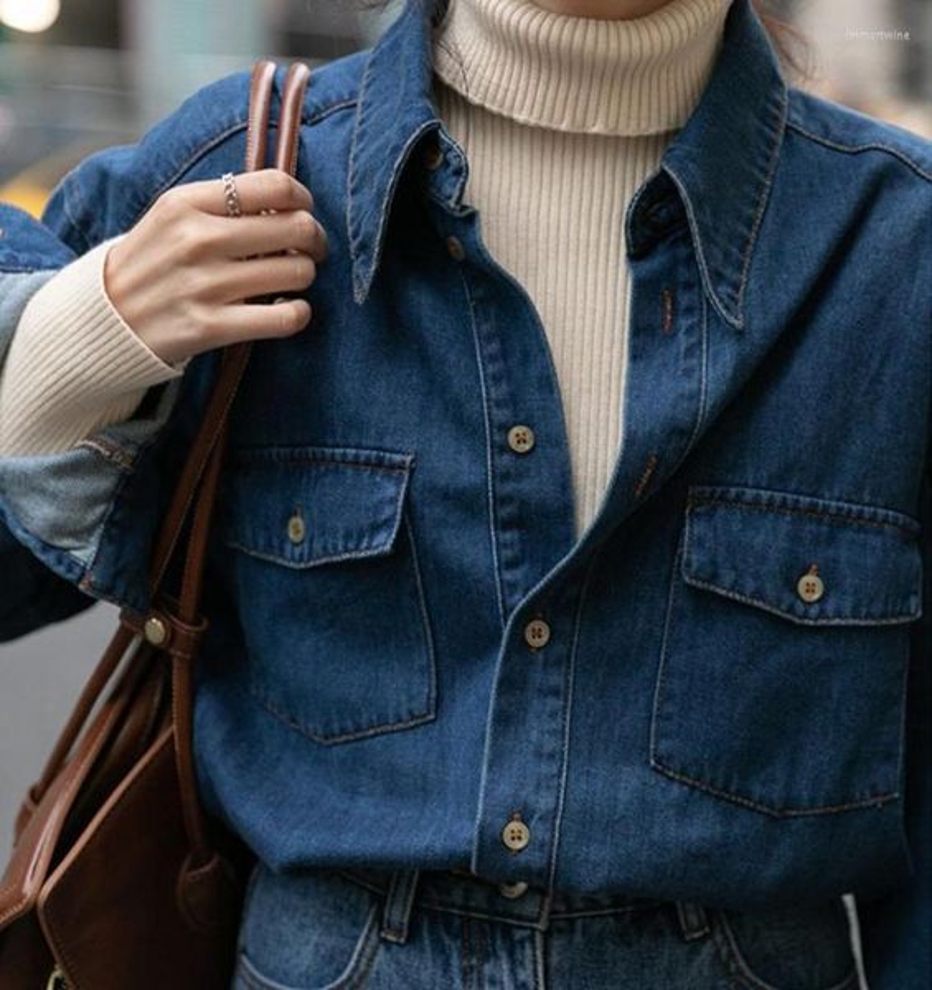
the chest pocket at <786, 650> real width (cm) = 11.9
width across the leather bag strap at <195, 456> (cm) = 1.4
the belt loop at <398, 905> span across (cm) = 1.3
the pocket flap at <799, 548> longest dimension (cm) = 11.7
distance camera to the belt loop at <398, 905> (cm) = 117.7
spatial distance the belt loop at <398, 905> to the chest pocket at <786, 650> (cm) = 22.9
